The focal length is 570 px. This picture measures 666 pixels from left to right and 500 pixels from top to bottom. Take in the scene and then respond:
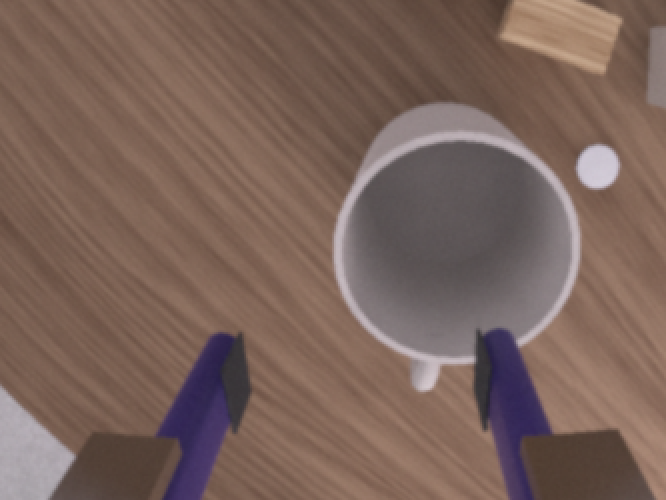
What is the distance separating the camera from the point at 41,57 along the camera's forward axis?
0.30 metres

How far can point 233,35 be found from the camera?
28.4cm

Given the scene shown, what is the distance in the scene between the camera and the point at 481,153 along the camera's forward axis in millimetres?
283

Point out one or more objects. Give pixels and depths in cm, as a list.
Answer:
- coin [597,167]: 27.8 cm
- mug [453,239]: 30.1 cm
- block [559,27]: 24.3 cm

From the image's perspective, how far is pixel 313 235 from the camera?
0.32 m

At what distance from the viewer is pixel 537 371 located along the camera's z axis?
326 millimetres

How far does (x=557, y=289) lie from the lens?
0.666 feet
